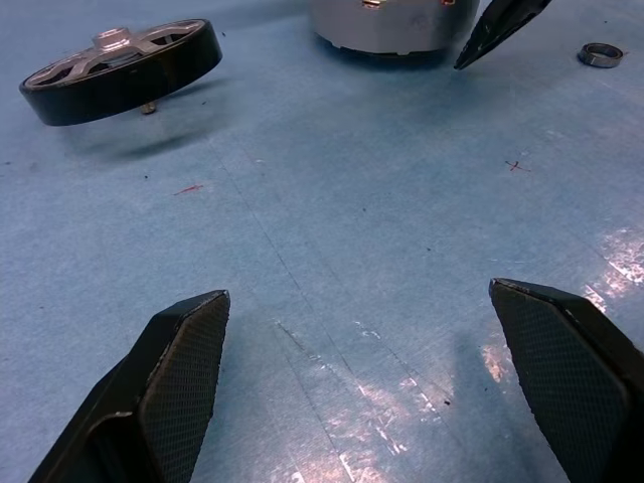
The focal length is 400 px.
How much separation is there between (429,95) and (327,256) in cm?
11.0

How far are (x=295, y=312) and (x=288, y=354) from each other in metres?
0.01

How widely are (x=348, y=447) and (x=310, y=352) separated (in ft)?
0.09

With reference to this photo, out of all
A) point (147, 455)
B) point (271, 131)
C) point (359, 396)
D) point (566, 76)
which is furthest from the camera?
point (566, 76)

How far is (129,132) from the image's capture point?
0.18 metres

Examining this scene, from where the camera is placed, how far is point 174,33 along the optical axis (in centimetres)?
17.8

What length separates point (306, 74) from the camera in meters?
0.21

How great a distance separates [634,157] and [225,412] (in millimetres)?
182

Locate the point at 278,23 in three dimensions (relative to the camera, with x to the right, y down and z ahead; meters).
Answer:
(-0.027, -0.136, 0.244)

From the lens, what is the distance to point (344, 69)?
20.9cm

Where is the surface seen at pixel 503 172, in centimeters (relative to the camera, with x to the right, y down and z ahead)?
(7.2, -2.8, 15.7)

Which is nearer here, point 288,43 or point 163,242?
point 163,242

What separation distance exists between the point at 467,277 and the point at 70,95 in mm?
157

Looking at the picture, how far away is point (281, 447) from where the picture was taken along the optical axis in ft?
0.31

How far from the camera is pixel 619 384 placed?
60 mm

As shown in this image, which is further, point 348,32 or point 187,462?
point 348,32

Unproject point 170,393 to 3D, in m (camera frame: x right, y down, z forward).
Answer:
(-0.027, 0.027, 0.069)

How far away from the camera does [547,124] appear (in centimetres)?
17.7

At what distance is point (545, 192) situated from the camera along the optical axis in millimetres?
150

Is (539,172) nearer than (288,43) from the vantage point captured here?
Yes

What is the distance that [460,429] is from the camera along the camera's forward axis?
95 mm

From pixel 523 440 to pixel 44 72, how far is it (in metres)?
0.23

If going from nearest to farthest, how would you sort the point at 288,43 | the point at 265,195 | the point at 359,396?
the point at 359,396 → the point at 265,195 → the point at 288,43
